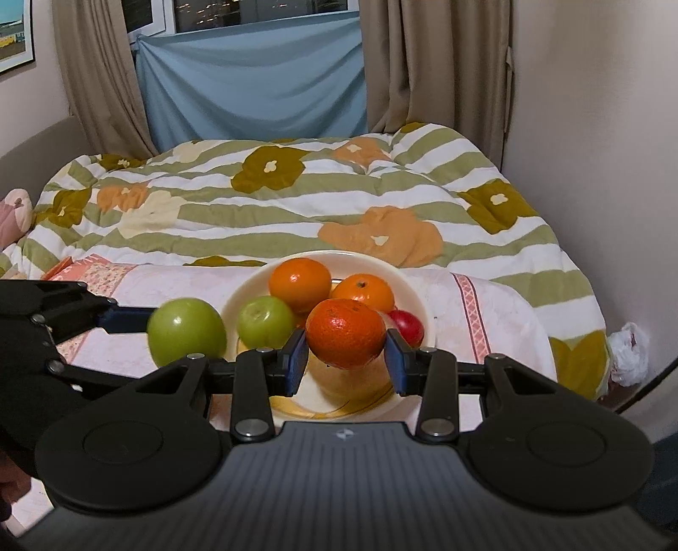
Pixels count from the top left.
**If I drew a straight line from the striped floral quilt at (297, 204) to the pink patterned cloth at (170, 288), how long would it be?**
The distance is about 511 mm.

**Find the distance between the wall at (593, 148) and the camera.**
Depth: 665 mm.

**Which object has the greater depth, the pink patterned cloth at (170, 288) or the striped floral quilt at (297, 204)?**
The striped floral quilt is farther.

